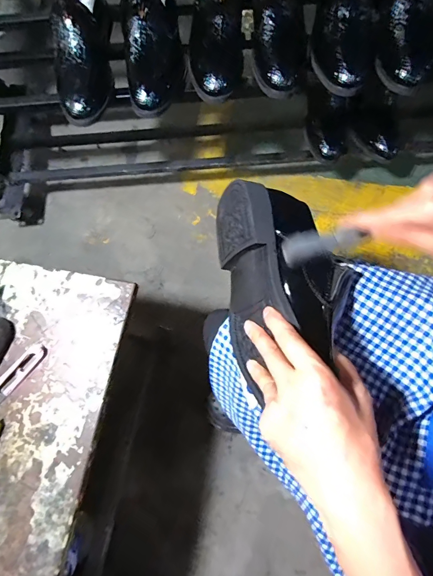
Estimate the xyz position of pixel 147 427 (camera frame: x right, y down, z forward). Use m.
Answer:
(-0.150, 0.303, 0.773)

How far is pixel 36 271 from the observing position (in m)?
0.47

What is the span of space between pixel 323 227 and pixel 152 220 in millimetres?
454

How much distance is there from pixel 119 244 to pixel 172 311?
0.23 m

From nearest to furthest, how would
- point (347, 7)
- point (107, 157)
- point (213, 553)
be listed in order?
point (347, 7) < point (213, 553) < point (107, 157)

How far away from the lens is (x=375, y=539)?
20.8 centimetres

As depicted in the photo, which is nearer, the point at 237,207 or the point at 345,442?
the point at 345,442

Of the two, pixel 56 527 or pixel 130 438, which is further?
pixel 130 438

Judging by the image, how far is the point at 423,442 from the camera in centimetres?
31.2

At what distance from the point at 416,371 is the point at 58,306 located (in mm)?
431

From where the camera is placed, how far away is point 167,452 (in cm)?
78.1

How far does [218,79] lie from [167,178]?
16.85 inches

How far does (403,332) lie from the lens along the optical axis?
0.33 meters

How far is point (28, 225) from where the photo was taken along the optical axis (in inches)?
36.56

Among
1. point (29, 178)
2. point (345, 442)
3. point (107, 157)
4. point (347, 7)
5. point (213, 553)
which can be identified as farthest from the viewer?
point (107, 157)

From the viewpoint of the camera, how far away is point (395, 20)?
0.49 meters

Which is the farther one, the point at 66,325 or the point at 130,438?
the point at 130,438

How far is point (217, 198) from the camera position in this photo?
91.8cm

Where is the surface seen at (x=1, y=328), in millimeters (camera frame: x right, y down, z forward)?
(-273, 49, 443)

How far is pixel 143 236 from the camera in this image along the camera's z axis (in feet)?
2.89

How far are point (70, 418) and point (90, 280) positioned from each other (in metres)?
0.17

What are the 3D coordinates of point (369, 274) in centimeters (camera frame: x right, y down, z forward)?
(15.9, -1.5, 34.5)

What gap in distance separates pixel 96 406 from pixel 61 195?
72.1cm
